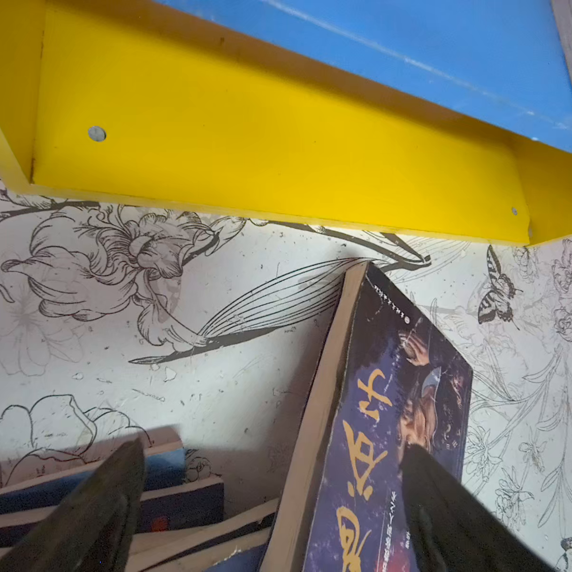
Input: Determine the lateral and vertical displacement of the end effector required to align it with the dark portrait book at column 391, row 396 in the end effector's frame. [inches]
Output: To line the gripper up with the dark portrait book at column 391, row 396 in its own frame, it should move 3.3 in to the right and 3.0 in down.
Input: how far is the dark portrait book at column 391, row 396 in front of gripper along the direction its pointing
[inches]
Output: 3.9 in.
